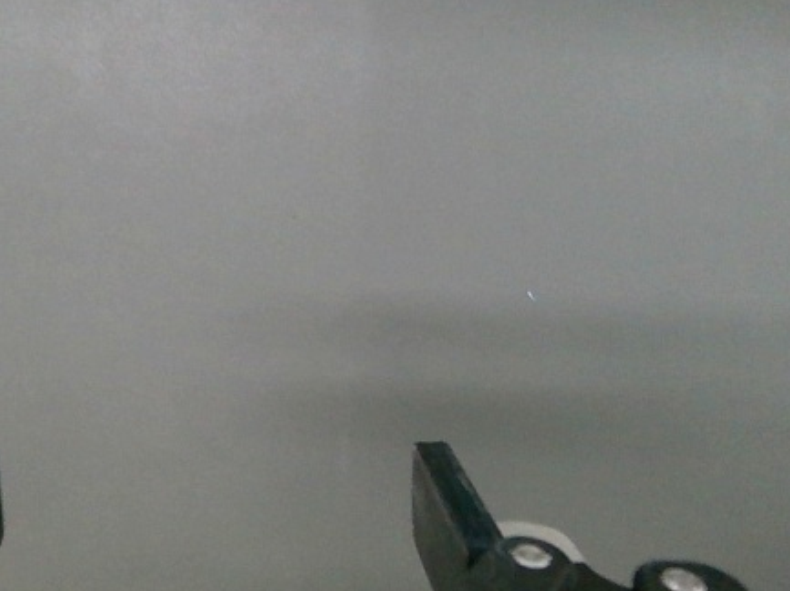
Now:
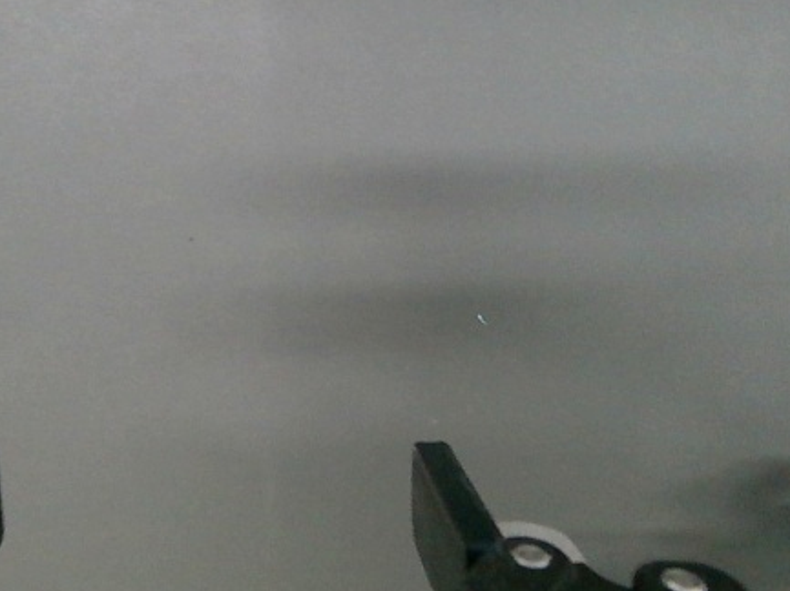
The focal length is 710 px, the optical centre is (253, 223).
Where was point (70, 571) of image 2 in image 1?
[165, 511]
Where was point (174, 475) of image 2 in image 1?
[264, 423]
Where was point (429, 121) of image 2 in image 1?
[491, 126]
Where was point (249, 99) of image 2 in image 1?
[348, 102]
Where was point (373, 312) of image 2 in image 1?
[441, 284]
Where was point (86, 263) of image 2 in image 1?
[206, 231]
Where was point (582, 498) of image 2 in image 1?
[617, 461]
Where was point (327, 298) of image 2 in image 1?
[403, 269]
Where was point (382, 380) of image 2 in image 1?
[446, 343]
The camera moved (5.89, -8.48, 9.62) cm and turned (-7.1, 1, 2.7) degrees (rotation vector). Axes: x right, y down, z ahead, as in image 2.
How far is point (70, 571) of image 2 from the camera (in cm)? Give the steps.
Same point in image 1: (165, 511)
Lens distortion: small
With the camera's turn undone = (165, 511) rotated by (7.1, -1, -2.7) degrees = (167, 417)
Shift in y = 417 − 571 = -154 px
Pixels from centre = 417 − 223 = 194 px
Depth = (focal length × move down − pixels from centre × move ahead) / shift = (710 × (-8.48) − 194 × 9.62) / (-154) = (-6020.8 − 1866.28) / (-154) = -7887.08 / (-154) = 51.2 cm
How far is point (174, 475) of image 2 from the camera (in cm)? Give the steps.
Same point in image 1: (264, 423)
Lens distortion: small
With the camera's turn undone = (264, 423) rotated by (7.1, -1, -2.7) degrees = (259, 330)
Shift in y = 330 − 475 = -145 px
Pixels from centre = 330 − 223 = 107 px
Depth = (focal length × move down − pixels from centre × move ahead) / shift = (710 × (-8.48) − 107 × 9.62) / (-145) = (-6020.8 − 1029.34) / (-145) = -7050.14 / (-145) = 48.6 cm
